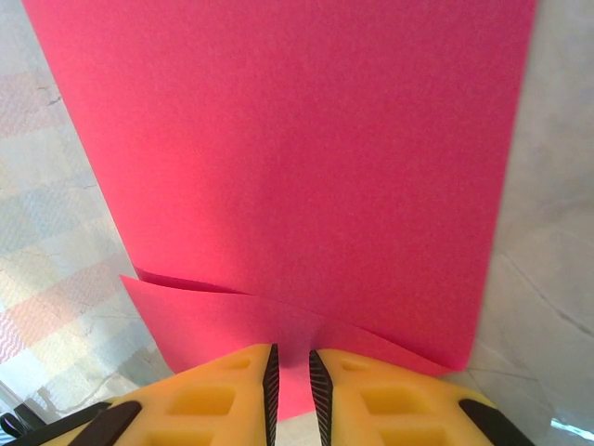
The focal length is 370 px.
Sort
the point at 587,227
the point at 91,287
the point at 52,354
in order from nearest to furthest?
the point at 587,227
the point at 91,287
the point at 52,354

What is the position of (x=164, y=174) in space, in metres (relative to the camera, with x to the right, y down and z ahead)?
(-0.032, -0.013, 0.091)

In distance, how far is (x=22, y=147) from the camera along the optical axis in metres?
0.136

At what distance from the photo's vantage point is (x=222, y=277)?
0.317 feet

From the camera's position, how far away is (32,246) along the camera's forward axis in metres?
0.179

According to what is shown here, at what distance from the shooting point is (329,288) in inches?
3.11

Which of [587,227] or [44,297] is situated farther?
[44,297]

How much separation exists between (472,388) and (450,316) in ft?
0.055

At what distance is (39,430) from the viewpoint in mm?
123

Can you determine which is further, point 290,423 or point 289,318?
point 290,423

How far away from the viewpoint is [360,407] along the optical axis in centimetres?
6.0

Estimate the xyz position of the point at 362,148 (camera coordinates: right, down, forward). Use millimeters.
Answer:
(12, -13, 61)

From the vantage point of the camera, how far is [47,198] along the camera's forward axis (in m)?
0.143

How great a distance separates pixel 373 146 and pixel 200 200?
4.5cm

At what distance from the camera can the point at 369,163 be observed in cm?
6.2

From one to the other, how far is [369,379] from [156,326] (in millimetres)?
82

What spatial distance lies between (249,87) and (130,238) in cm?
6.7
